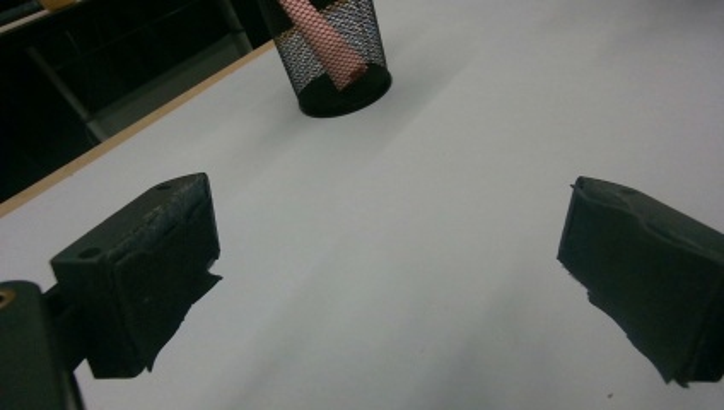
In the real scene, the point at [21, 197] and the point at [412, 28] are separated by 45 centimetres, point to point.
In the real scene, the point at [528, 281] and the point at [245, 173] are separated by 20 centimetres, point to point.
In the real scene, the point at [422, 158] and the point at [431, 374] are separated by 13 centimetres, point to point.
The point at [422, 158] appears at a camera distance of 23 centimetres.
